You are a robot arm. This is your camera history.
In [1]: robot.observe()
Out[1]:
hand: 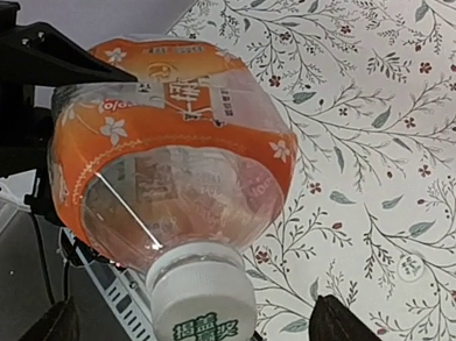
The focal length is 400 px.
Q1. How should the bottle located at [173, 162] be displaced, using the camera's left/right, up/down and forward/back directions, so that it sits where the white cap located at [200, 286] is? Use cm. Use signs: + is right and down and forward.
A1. [+0.8, +3.0, -3.4]

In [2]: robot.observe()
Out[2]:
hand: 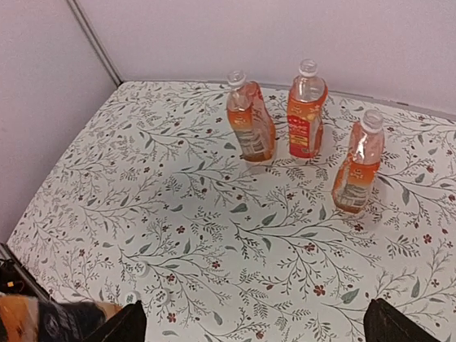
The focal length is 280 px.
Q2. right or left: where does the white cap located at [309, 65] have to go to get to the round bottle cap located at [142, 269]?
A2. left

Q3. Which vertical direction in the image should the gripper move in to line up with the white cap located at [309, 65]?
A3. up

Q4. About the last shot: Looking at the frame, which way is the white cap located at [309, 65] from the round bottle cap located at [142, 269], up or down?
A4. up

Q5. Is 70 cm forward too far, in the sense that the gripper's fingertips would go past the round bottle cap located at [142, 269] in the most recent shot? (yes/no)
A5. Yes

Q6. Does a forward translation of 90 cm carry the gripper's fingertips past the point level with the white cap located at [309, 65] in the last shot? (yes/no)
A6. Yes

